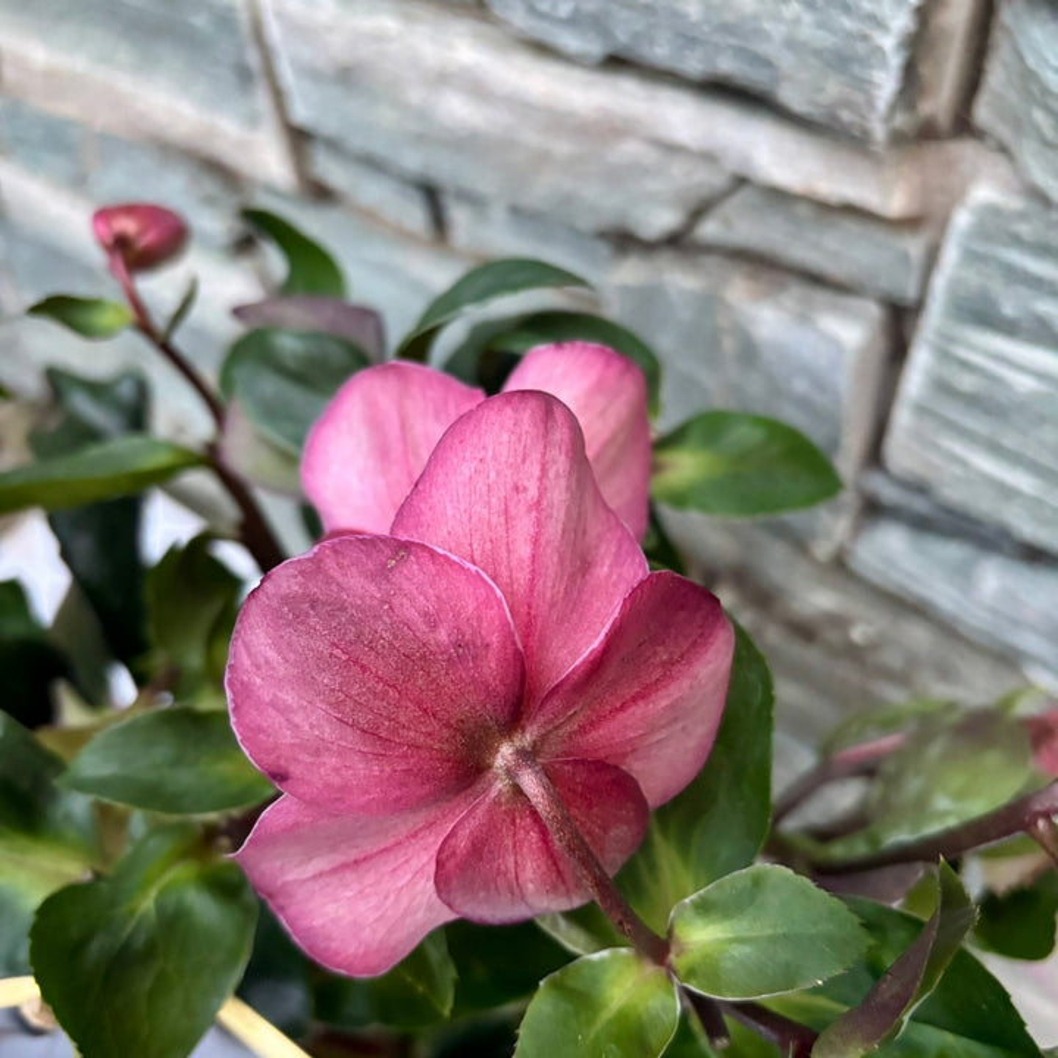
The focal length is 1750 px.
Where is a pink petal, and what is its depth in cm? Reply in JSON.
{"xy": [528, 525], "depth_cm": 20.7}
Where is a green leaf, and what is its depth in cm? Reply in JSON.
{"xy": [713, 801], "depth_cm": 24.9}
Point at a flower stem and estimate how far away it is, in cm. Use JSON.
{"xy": [209, 398], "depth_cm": 31.1}
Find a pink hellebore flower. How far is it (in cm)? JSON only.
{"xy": [469, 697], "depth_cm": 20.5}
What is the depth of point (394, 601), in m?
0.20
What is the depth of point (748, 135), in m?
0.31
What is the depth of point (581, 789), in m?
0.21
